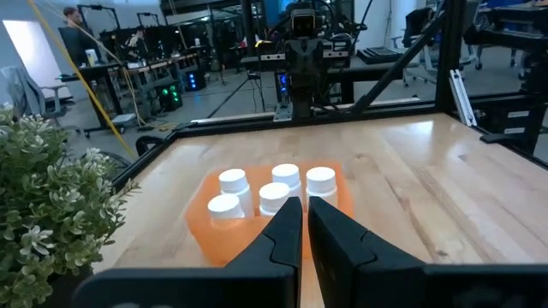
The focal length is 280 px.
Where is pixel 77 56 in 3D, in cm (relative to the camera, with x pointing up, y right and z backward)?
(127.0, -252.1, -347.5)

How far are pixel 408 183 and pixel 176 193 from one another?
0.391 m

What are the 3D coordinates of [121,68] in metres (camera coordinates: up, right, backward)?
(1.138, -2.003, -3.548)

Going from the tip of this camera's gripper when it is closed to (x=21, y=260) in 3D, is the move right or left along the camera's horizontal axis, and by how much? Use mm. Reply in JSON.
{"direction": "left", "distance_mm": 171}

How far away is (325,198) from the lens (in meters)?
0.347

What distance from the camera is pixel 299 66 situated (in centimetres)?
52.9

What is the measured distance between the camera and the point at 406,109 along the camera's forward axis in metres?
0.710

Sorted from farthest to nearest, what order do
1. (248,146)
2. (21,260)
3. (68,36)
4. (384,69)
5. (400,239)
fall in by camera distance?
(68,36) > (384,69) > (248,146) > (400,239) > (21,260)

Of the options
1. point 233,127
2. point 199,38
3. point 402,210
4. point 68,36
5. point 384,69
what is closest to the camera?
point 402,210

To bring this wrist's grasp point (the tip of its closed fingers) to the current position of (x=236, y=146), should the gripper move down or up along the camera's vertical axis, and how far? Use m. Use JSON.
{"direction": "up", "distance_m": 0.044}

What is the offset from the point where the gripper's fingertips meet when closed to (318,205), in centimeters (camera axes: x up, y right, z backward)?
(0.3, 0.4, 1.6)

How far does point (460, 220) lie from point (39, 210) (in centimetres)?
42.2

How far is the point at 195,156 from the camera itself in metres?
0.648

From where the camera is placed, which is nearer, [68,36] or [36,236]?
[36,236]

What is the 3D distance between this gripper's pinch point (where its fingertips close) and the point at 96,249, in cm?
18.1

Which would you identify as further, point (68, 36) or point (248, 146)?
point (68, 36)

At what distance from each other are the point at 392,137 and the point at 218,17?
4.354 meters

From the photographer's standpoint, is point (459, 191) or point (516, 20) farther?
point (516, 20)

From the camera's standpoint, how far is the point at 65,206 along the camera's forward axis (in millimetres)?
206

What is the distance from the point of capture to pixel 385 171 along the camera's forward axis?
1.546 feet

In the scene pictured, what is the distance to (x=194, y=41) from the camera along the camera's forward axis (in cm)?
434.4

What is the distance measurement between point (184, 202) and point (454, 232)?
15.45 inches

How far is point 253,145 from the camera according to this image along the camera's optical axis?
0.663 meters

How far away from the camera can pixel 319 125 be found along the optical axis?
0.729m

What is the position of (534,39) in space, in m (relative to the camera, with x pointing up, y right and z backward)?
(0.275, 0.606, -0.645)

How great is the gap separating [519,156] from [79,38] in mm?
4449

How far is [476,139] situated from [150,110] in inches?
154.78
